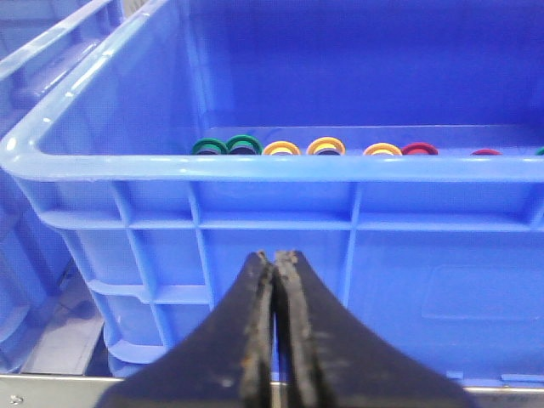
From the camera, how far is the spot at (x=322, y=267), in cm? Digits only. 19.3
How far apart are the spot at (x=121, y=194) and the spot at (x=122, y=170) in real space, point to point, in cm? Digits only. 1.2
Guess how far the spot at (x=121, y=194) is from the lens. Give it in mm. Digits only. 166
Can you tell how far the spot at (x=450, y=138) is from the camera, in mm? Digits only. 462
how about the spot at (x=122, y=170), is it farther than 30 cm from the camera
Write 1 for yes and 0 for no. 0
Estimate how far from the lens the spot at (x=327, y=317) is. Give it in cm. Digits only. 7.9
